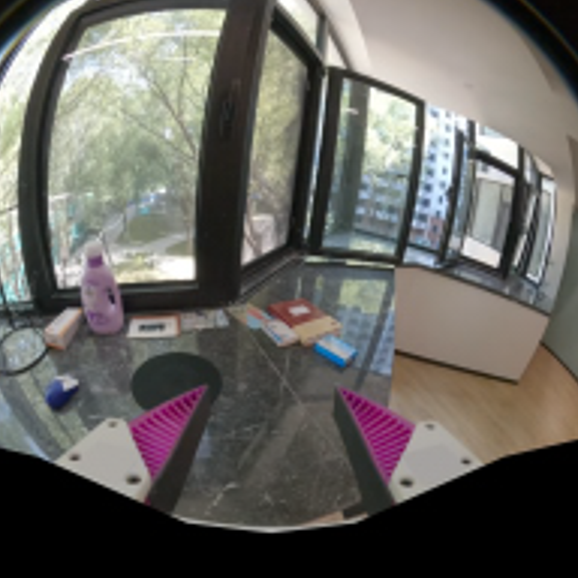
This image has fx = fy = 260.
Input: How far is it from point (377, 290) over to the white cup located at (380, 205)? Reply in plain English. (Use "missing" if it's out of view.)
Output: missing
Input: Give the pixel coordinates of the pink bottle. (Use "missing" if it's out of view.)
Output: (100, 290)
